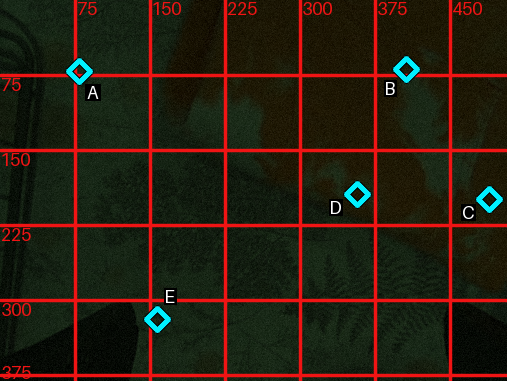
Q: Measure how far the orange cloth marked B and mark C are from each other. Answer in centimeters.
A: 10.1 cm
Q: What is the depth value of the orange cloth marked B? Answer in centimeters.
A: 33.2 cm
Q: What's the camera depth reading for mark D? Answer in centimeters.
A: 30.5 cm
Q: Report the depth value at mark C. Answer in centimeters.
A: 35.0 cm
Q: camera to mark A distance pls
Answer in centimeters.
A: 33.6 cm
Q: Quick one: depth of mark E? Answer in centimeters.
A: 37.2 cm
